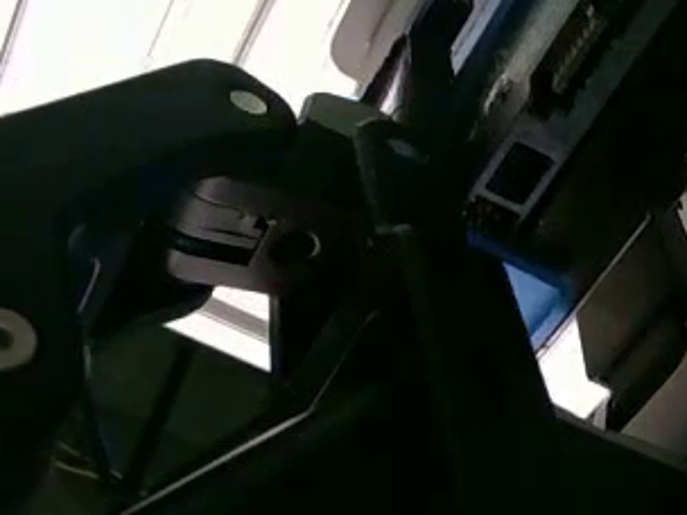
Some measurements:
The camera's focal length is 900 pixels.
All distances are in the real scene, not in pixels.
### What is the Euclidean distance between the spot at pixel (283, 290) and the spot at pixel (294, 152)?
1.7cm

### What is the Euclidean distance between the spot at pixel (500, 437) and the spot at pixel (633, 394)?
5.0cm

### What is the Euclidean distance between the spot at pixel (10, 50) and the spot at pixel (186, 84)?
20.7cm

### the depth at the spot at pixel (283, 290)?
11.0cm

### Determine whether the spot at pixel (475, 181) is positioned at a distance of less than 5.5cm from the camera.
nope

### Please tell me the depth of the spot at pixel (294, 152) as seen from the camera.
11.0cm

